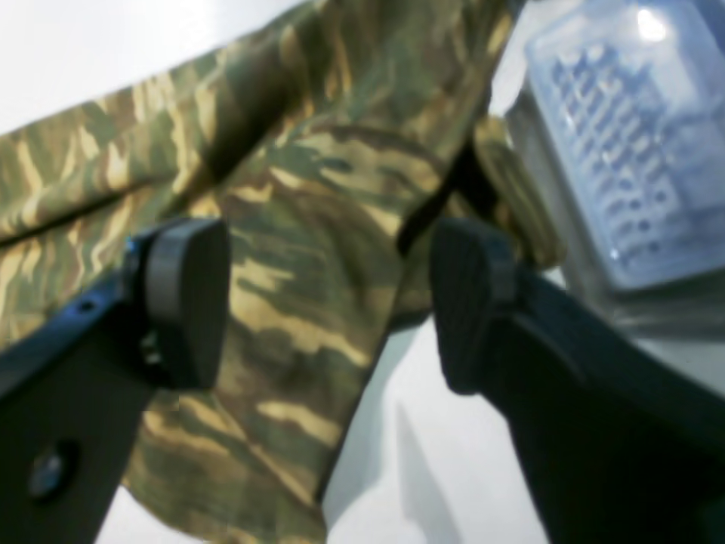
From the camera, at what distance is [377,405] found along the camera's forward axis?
0.682ft

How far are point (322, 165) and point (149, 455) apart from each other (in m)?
0.187

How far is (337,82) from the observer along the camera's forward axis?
0.255 meters

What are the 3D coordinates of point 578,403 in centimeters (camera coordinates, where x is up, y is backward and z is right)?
(-1.9, -6.4, 3.1)

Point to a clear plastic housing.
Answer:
(664,143)

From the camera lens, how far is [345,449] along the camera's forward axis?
0.205 metres

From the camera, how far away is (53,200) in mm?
277

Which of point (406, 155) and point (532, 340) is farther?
point (406, 155)

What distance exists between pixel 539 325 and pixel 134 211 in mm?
273

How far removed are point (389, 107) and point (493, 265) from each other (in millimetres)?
172

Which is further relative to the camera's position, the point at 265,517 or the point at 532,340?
the point at 265,517

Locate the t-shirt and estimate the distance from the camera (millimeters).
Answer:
[310,227], 226 millimeters

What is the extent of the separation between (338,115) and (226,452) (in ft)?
0.652

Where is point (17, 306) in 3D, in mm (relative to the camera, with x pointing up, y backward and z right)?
(-24, -268, -242)

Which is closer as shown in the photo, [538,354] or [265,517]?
[538,354]

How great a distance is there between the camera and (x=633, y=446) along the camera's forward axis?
56 mm

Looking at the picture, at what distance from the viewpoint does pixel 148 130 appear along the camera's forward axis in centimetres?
27.2

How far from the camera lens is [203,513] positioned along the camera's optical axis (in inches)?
8.21

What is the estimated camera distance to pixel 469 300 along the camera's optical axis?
0.089 metres
